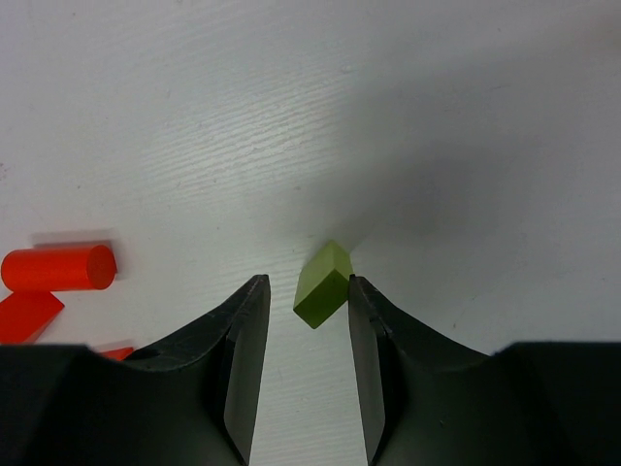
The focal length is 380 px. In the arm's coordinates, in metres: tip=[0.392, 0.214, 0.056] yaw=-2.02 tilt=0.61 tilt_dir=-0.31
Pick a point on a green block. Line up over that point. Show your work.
Green block: at (323, 284)
Where the gripper would land: (314, 261)
Error right in the picture ≈ 0.006 m
Error up in the picture ≈ -0.003 m
Picture right, in the arm's axes = (cos(yaw), sin(yaw)) = (cos(-2.02), sin(-2.02)) = (-0.434, -0.901)
Picture up, in the arm's axes = (-sin(yaw), cos(yaw)) = (0.901, -0.434)
Move = error right · picture right + error up · picture up = 0.006 · (-0.434, -0.901) + (-0.003) · (0.901, -0.434) = (-0.005, -0.004) m
New position = tip + move = (0.392, 0.214) + (-0.005, -0.004) = (0.387, 0.210) m
Length of the move = √((-0.005)² + (-0.004)²) = 0.006 m
Lined up to begin with (within 0.02 m)? 0.006 < 0.02, so yes
